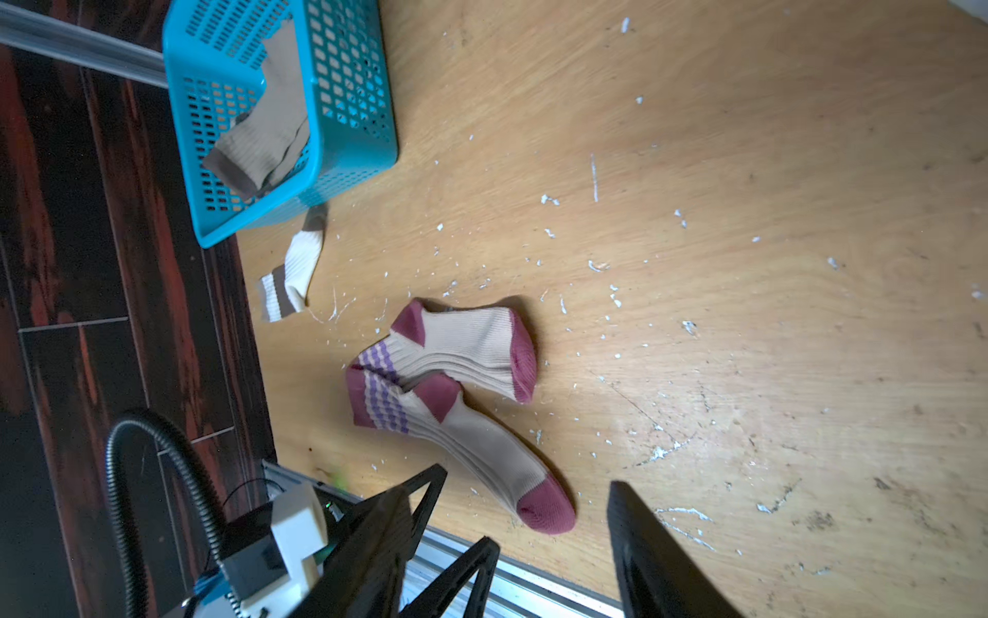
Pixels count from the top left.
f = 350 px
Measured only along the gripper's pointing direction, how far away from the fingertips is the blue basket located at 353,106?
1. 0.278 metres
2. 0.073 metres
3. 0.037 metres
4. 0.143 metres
1. 0.278 metres
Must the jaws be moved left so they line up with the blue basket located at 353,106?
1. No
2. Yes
2. Yes
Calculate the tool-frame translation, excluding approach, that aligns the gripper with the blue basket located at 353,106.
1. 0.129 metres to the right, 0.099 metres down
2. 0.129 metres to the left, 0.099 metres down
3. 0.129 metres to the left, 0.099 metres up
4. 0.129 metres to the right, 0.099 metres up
3. 0.129 metres to the left, 0.099 metres up
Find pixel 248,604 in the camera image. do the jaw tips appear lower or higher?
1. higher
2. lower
1. higher
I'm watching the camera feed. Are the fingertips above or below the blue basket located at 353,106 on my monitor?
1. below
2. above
1. below
